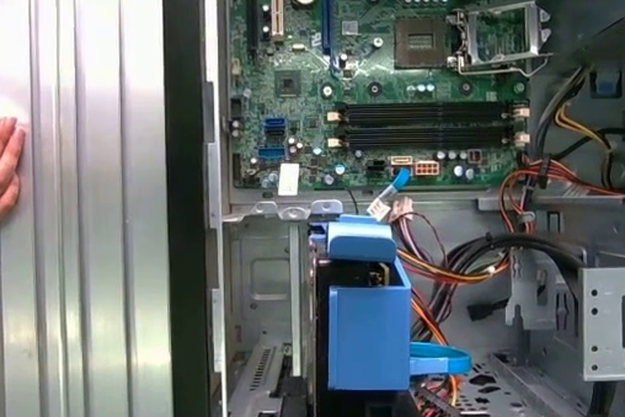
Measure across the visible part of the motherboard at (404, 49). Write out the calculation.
Physical span ~ 24.4 cm
Edge pixels: (230, 49), (527, 49)
Span in the image = 527 - 230 = 297 px
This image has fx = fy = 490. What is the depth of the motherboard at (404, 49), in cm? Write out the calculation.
Distance from the camera = focal length * physical span / span in the image = 490 * 24.4 / 297 = 40.3 cm
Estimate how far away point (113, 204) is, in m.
0.428
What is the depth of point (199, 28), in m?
0.247
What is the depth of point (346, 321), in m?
0.118
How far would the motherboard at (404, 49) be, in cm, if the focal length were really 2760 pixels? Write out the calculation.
Distance from the camera = focal length * physical span / span in the image = 2760 * 24.4 / 297 = 226.7 cm
